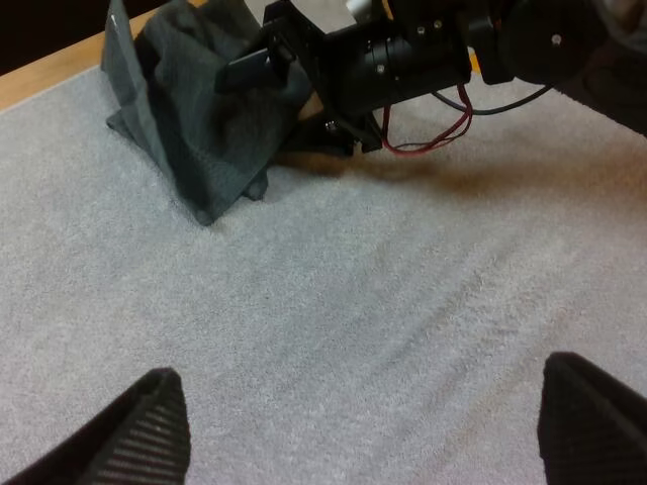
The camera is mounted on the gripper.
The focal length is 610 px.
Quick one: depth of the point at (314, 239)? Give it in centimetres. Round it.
It's about 50 cm away.
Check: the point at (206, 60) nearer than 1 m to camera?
Yes.
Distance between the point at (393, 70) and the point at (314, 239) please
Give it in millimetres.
Somewhere around 149 mm.
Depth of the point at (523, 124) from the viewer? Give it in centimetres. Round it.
Close to 60 cm.
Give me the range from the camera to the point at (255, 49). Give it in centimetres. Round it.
The depth is 45 cm.
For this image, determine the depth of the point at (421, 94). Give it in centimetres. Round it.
It's 44 cm away.
